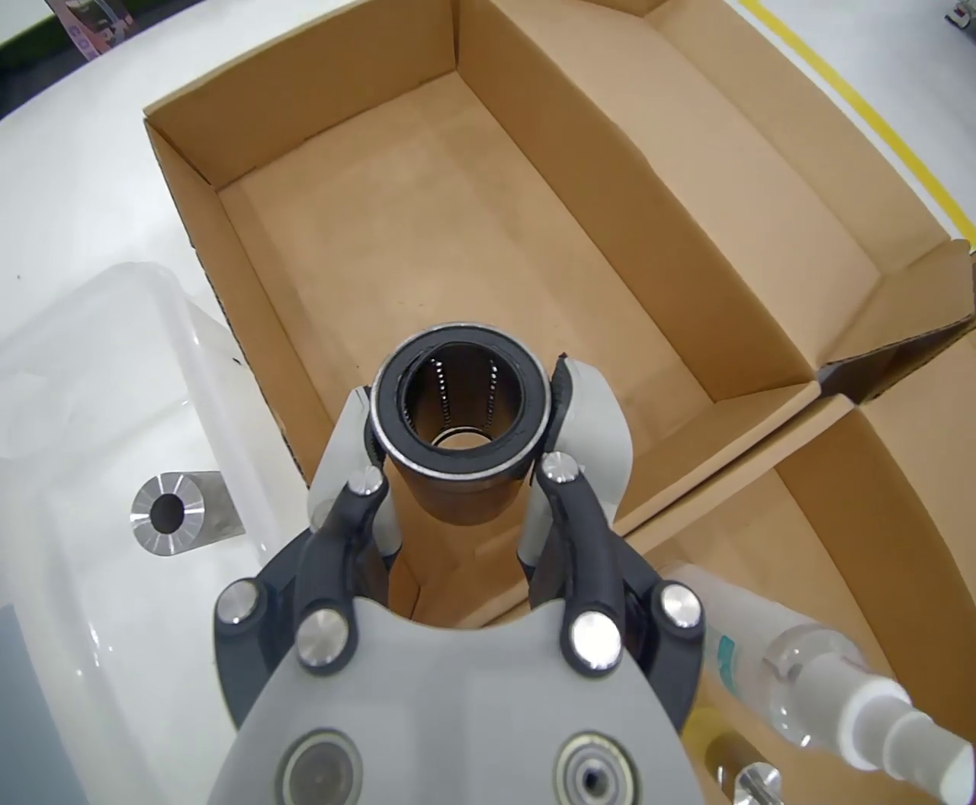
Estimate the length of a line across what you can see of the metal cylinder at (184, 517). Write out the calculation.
True size ≈ 3.6 cm
Edges: (170, 472), (193, 547)
Size in pixels = √((193 - 170)² + (547 - 472)²) = 78 px
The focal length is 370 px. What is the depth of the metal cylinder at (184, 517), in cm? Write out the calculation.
Distance = focal length × true size / size in pixels = 370 × 3.6 / 78 = 17.1 cm
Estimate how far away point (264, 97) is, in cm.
21.9
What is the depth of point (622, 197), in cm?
19.5
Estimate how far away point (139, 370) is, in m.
0.19
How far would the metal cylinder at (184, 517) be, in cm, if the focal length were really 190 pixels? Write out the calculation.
Distance = focal length × true size / size in pixels = 190 × 3.6 / 78 = 8.8 cm
